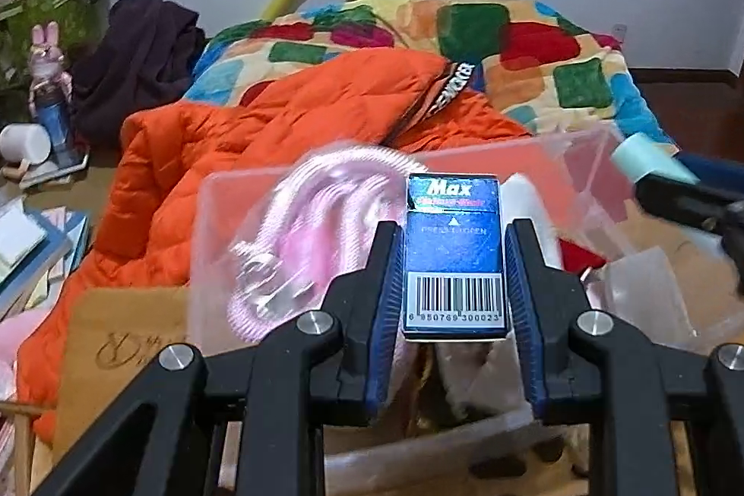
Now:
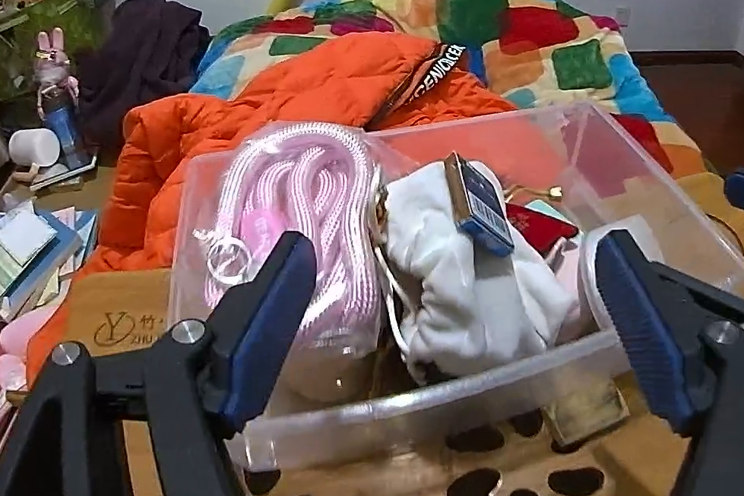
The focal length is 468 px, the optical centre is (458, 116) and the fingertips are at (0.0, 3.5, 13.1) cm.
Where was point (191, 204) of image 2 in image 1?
[211, 220]
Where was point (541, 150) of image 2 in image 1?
[555, 174]
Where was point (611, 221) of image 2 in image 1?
[630, 252]
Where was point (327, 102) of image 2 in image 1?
[343, 120]
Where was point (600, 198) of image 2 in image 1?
[614, 224]
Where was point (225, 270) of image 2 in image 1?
[258, 289]
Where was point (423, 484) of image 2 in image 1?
out of view
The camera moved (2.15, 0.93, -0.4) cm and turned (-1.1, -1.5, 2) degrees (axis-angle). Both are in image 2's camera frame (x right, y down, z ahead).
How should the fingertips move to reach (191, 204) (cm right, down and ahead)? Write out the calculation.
In image 1: (211, 220)
Lens distortion: too large to triangulate
Estimated depth ≈ 20.5 cm
Right of the camera ≈ -13.5 cm
Down from the camera ≈ 4.5 cm
From the fingertips = (right, down, depth) - fingertips = (-13.5, 4.5, 20.5) - (0.0, 3.5, 13.1) = (-13.5, 1.0, 7.4) cm
Between the fingers? no
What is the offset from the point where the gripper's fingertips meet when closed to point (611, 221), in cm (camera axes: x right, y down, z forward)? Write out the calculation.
In image 1: (630, 252)
Lens distortion: too large to triangulate
Estimated depth ≈ 28.8 cm
Right of the camera ≈ 10.0 cm
Down from the camera ≈ 6.9 cm
From the fingertips = (right, down, depth) - fingertips = (10.0, 6.9, 28.8) - (0.0, 3.5, 13.1) = (10.0, 3.4, 15.7) cm
Between the fingers? no
